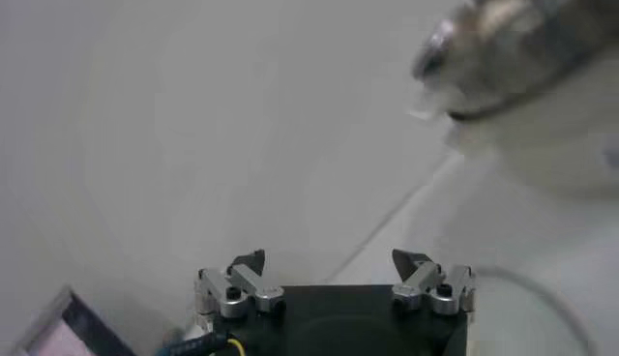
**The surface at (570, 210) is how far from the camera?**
352 mm

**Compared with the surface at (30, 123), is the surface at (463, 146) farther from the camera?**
no

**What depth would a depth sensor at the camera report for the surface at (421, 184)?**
705 mm

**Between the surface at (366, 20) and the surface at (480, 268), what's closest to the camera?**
the surface at (480, 268)

